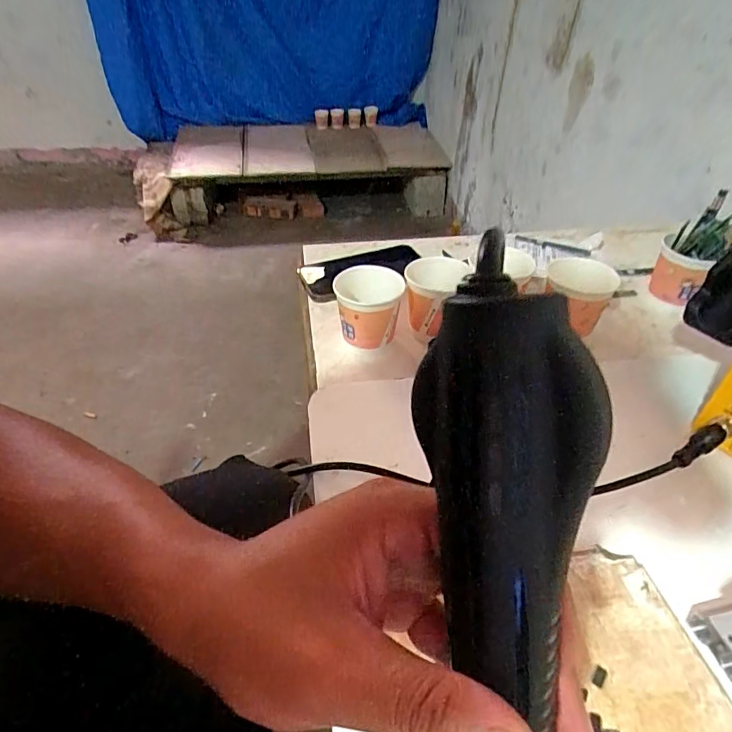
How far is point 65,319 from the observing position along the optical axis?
5.772 ft

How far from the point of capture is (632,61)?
3.452 ft

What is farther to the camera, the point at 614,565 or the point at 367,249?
the point at 367,249

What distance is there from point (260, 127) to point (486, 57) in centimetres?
108.9

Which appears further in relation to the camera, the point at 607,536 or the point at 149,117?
the point at 149,117

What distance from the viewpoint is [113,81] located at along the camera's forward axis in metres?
2.25

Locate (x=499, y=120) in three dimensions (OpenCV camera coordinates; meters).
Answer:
(0.506, -0.929, 1.868)

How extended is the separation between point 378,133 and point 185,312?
149.2cm

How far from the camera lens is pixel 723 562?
0.34 metres

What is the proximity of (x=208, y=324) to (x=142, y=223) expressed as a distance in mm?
729

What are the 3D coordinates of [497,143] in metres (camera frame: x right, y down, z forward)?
(0.528, -0.891, 1.978)

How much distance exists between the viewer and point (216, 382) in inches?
58.21

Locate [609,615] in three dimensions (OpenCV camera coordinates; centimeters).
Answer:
(14.9, 15.2, 30.2)

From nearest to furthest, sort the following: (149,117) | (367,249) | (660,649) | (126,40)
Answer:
(660,649), (367,249), (126,40), (149,117)

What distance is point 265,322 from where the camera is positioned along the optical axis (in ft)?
5.13

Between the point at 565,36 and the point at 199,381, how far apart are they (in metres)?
1.40

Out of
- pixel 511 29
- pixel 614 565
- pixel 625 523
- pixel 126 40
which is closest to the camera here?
pixel 614 565

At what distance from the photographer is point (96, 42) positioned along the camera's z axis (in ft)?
6.73

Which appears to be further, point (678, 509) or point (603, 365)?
point (603, 365)

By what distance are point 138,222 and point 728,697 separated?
228.9 centimetres

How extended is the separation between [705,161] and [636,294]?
443 mm

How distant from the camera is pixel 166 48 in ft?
6.47

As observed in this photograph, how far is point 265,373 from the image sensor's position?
145.9 cm
